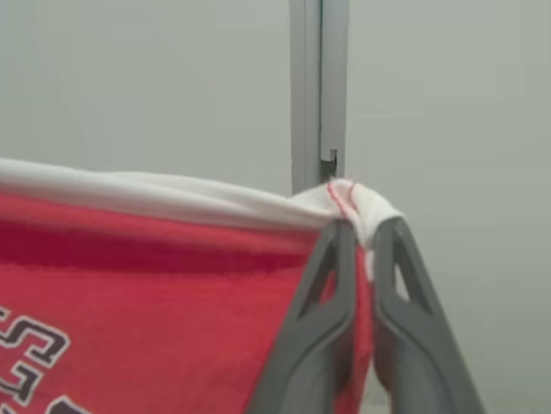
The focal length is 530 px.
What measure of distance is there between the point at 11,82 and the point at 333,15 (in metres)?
0.442

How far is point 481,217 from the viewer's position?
62.1 centimetres

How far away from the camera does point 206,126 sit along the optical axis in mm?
693

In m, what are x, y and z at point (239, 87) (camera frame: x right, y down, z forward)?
(-0.044, -0.148, 0.666)

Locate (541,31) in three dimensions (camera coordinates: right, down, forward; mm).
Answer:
(290, -192, 542)

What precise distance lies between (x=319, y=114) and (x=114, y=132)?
0.905ft

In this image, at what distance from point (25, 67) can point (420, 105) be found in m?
0.515

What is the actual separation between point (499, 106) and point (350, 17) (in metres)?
0.200

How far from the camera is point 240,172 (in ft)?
2.277

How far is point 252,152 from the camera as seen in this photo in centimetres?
68.7

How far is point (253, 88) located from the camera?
0.662 metres

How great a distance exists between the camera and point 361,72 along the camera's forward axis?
61.5cm

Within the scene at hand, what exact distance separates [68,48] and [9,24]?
87 millimetres

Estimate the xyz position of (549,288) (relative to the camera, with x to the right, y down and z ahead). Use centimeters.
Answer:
(33.5, 10.2, 62.1)

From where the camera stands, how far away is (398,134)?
62.2 centimetres

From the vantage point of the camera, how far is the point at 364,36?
1.974ft

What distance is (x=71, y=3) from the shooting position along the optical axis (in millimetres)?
696
